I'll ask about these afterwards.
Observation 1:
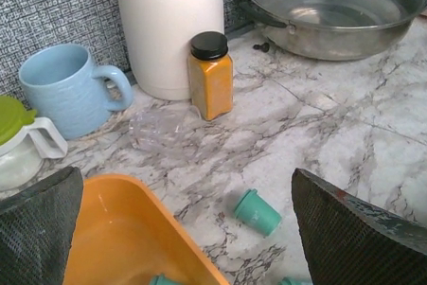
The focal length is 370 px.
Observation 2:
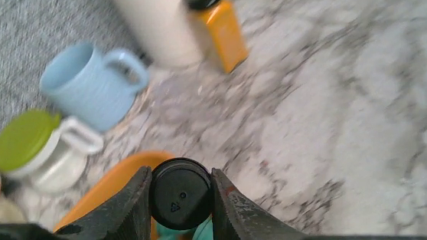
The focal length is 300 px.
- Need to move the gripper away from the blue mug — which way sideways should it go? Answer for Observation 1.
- right
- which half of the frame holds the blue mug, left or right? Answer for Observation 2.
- left
